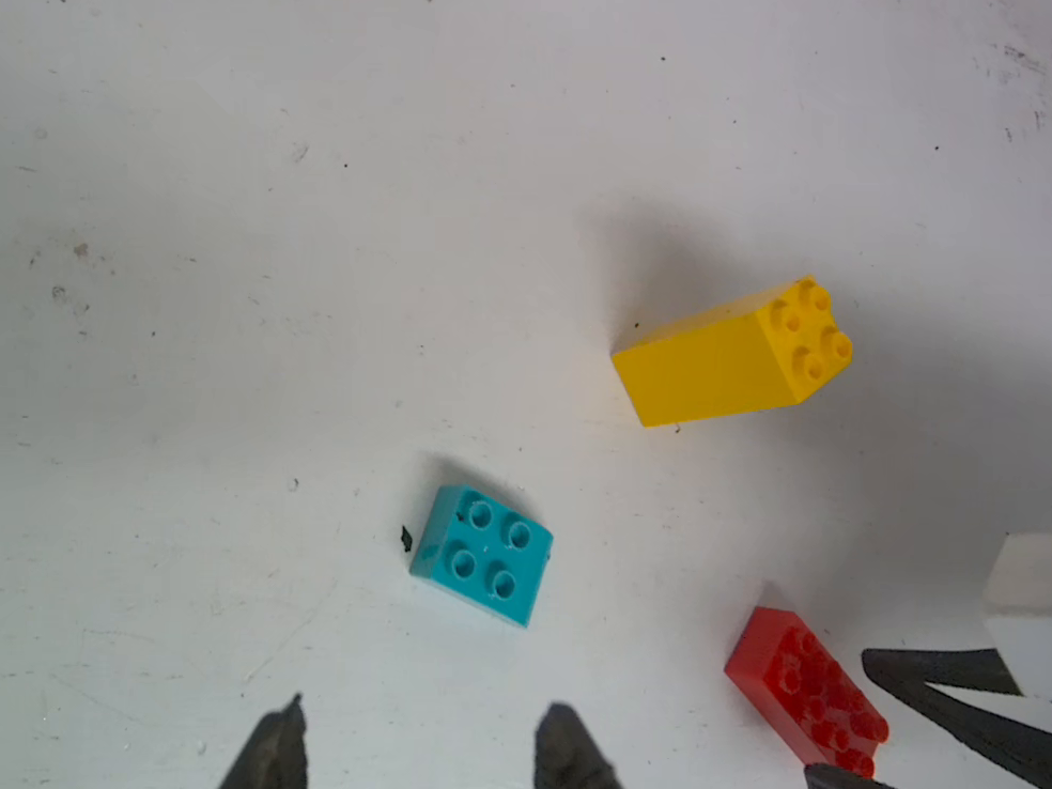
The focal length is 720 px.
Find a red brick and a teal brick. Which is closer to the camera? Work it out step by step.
Red brick: at (807, 693), depth ~ 28.6 cm
Teal brick: at (481, 553), depth ~ 24.5 cm
Compare the depths: 24.5 < 28.6
Answer: teal brick
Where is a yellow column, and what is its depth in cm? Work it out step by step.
Position in the image: (729, 354)
Endpoints: (631, 399), (838, 327)
Size in the image = sqrt((838 - 631)**2 + (399 - 327)**2) = 219 px
Actual size ~ 8.1 cm
Depth = focal length * actual size / size in the image = 720 * 8.1 / 219 = 26.6 cm
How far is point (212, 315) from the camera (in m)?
0.243
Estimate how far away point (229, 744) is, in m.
0.221
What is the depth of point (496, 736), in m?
0.253
